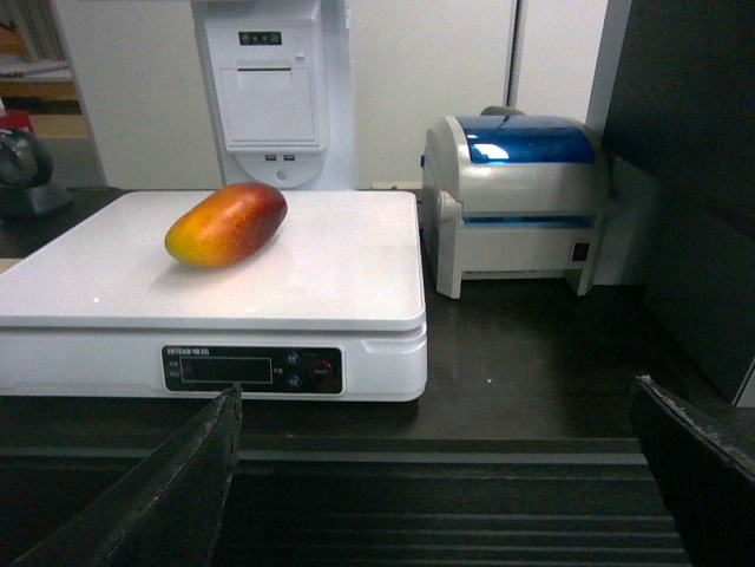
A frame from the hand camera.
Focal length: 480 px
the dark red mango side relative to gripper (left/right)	left
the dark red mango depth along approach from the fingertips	274 millimeters
